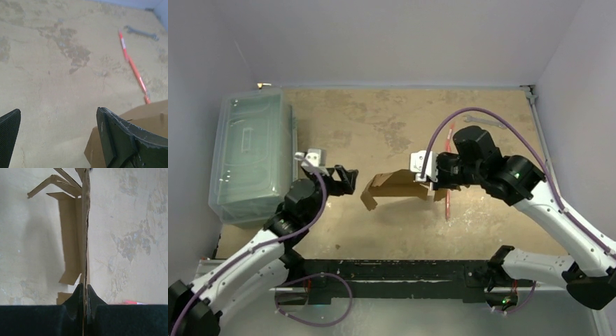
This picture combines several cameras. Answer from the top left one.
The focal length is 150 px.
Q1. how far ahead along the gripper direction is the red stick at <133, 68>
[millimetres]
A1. I'd say 273mm.

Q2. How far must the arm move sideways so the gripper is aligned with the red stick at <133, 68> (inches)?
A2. That's 8.4in to the right.

